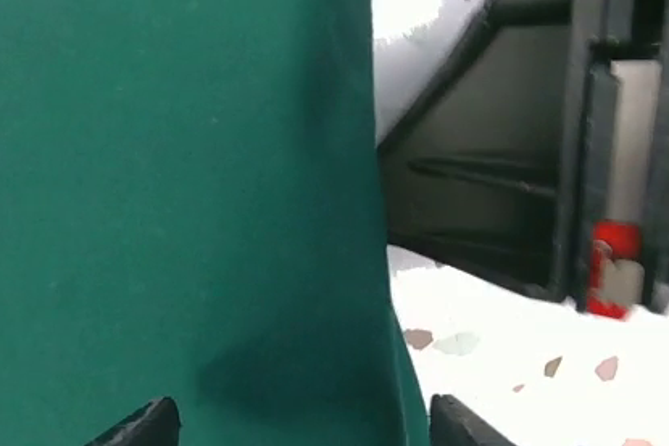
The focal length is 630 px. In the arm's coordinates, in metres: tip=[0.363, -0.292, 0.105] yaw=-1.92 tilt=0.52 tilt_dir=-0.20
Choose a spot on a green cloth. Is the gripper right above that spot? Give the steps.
Green cloth: at (97, 200)
Spot straight below the gripper: (320, 342)
Offset right in the image ≈ -0.064 m
Offset up in the image ≈ 0.041 m
Image right, in the arm's axes = (cos(yaw), sin(yaw)) = (cos(-1.92), sin(-1.92)) = (-0.342, -0.940)
Image up, in the arm's axes = (-sin(yaw), cos(yaw)) = (0.940, -0.342)
Move = offset right · image right + offset up · image up = -0.064 · (-0.342, -0.940) + 0.041 · (0.940, -0.342) = (0.060, 0.046) m
Goal = tip + move = (0.363, -0.292) + (0.060, 0.046) = (0.423, -0.246) m
Distance to move = √(0.060² + 0.046²) = 0.076 m
Lined up (within 0.02 m)? 0.076 ≥ 0.02, so no
